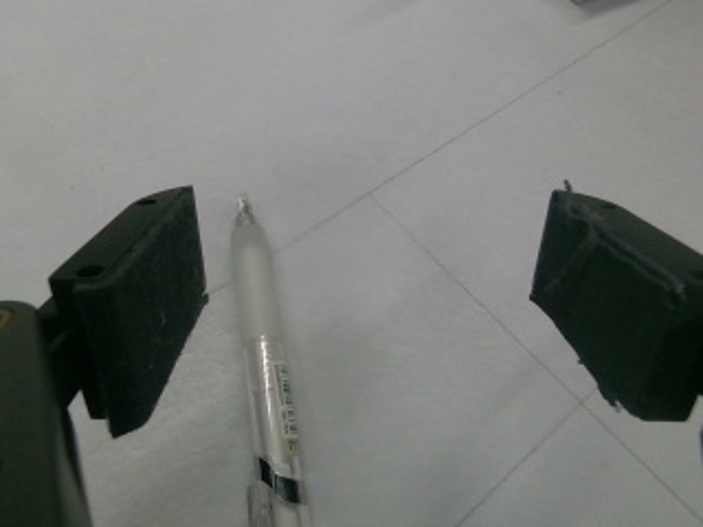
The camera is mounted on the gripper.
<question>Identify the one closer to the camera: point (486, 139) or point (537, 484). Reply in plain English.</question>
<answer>That would be point (537, 484).</answer>
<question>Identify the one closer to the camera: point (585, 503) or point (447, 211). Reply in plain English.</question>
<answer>That would be point (585, 503).</answer>
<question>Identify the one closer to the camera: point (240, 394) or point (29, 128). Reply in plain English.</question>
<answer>That would be point (240, 394).</answer>
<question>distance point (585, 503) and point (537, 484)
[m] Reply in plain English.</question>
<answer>It's about 0.012 meters.</answer>
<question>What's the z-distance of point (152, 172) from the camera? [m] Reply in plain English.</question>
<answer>Approximately 0.172 meters.</answer>
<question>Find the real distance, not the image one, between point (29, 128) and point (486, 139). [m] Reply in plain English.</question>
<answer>I get 0.178 meters.</answer>
